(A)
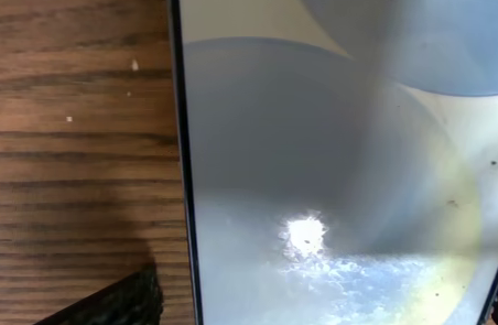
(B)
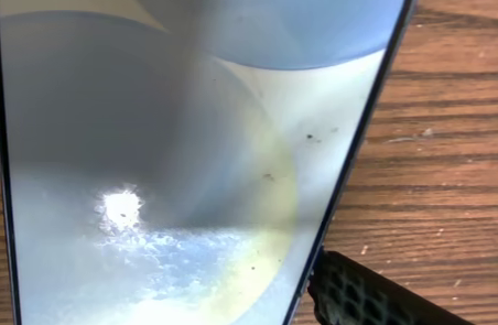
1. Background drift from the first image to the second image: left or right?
left
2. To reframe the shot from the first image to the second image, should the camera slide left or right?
right
